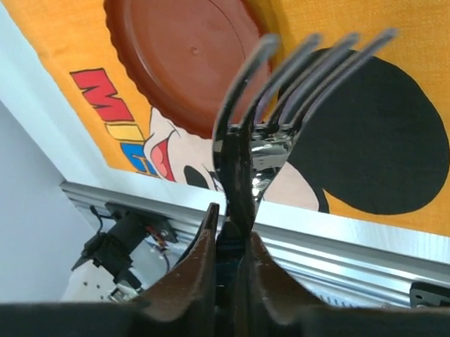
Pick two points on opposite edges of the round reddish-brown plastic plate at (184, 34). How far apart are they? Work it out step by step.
Physical size ~ 13.3 cm
Edges: (104, 4), (237, 71)
Size in pixels = sqrt((237 - 104)**2 + (71 - 4)**2) = 149 px
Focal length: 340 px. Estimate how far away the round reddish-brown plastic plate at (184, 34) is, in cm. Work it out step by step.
Distance from the camera = focal length * physical size / size in pixels = 340 * 13.3 / 149 = 30.3 cm
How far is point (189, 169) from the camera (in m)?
0.451
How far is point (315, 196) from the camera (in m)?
0.353
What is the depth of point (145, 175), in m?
0.540
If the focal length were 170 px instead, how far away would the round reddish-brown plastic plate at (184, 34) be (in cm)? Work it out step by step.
Distance from the camera = focal length * physical size / size in pixels = 170 * 13.3 / 149 = 15.2 cm
